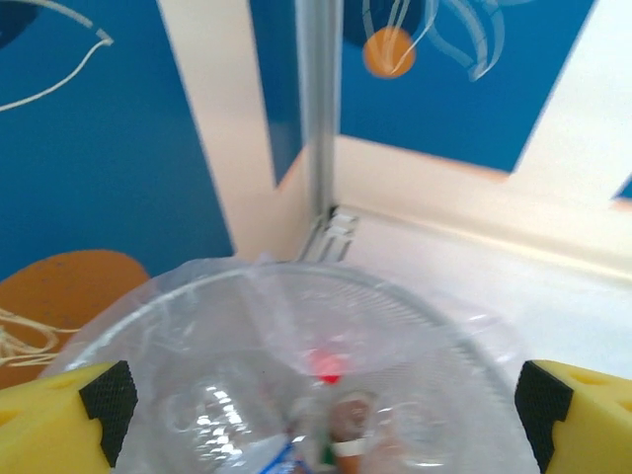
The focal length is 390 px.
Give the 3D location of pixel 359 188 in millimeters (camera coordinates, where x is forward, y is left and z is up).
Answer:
(639, -71, 79)

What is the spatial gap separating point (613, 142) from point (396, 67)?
10.39 inches

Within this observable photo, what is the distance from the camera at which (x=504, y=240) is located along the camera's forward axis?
60.2 cm

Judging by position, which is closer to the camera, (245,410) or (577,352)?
(245,410)

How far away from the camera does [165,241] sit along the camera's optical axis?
31.4cm

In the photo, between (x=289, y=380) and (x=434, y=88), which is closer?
(x=289, y=380)

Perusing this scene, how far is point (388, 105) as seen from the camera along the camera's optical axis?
51.2 centimetres

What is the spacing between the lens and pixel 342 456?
30.0cm

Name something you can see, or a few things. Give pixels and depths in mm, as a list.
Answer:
- metal corner post (319, 109): 532 mm
- red-capped bottle (329, 367): 260 mm

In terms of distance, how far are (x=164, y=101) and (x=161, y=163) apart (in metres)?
0.04

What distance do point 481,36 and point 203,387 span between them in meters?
0.44

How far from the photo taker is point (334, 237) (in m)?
0.63

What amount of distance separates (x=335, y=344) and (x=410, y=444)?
80mm

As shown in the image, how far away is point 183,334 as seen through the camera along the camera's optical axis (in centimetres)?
25.1

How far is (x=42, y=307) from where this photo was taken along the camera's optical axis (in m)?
0.22

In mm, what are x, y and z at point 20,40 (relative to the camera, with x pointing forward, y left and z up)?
(175, 135, 89)

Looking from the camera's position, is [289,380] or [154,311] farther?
[289,380]

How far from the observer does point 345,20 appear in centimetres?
45.4
